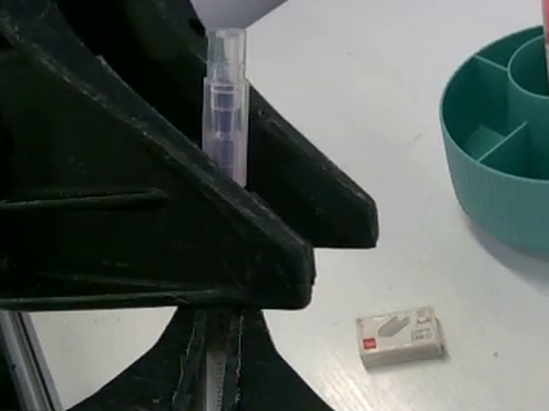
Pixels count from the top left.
1. What's the depth to the surface at (x=395, y=294) (cm)? Leave out the unit.
44.6
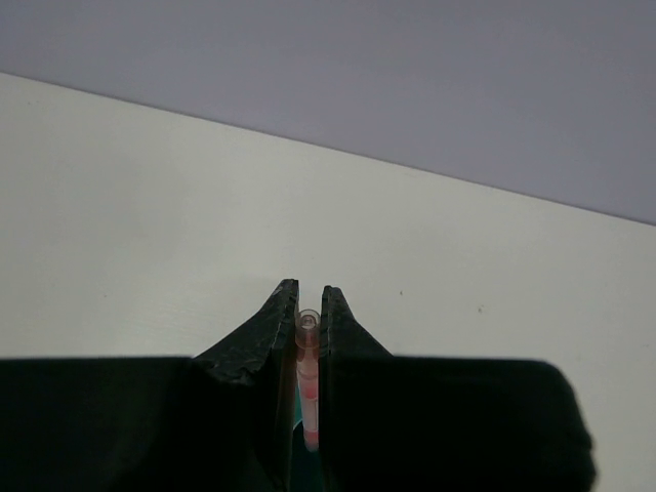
2. What's the depth to the surface at (x=297, y=230) (cm)? Leave out the unit.
40.4
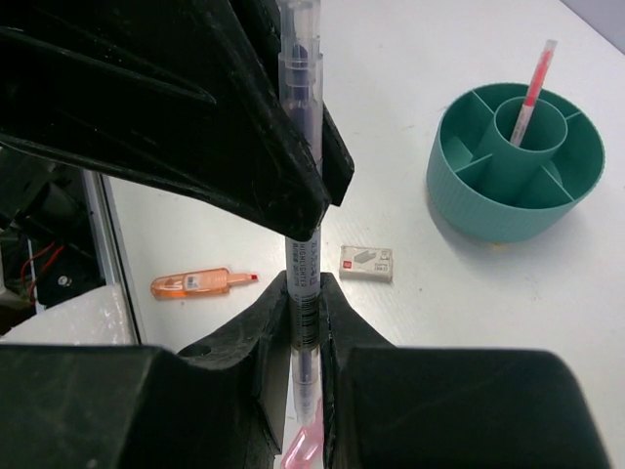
3. What's the depth to the surface at (x=449, y=392) (cm)? Leave out the unit.
3.1
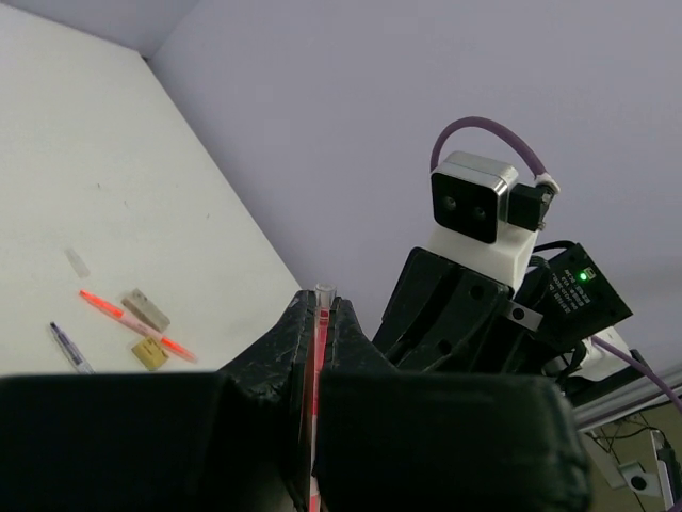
4. What's the depth to the surface at (x=372, y=86) (cm)? Leave out the unit.
72.1
